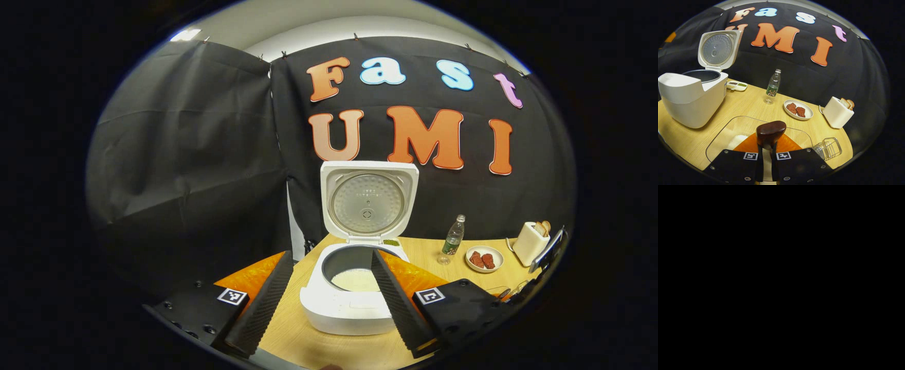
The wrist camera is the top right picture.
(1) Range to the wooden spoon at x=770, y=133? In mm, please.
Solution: 75 mm
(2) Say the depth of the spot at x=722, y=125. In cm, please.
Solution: 21 cm
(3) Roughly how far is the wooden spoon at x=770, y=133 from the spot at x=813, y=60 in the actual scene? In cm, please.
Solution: 69 cm
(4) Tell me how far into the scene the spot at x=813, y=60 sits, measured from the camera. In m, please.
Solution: 0.60 m
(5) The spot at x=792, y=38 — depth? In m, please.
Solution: 0.53 m
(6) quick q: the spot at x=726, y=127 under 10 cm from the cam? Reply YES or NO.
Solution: NO
